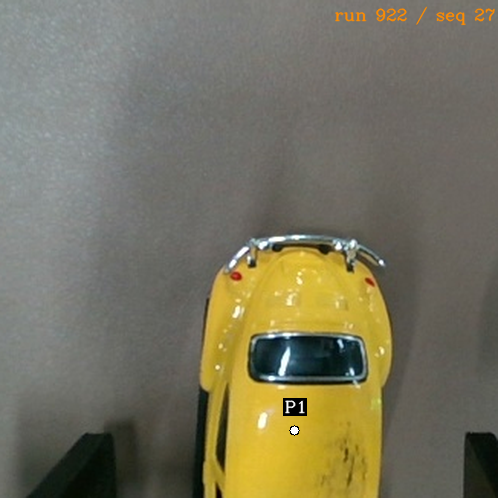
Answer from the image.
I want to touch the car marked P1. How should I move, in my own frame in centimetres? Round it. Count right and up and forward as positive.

+0, +2, -4

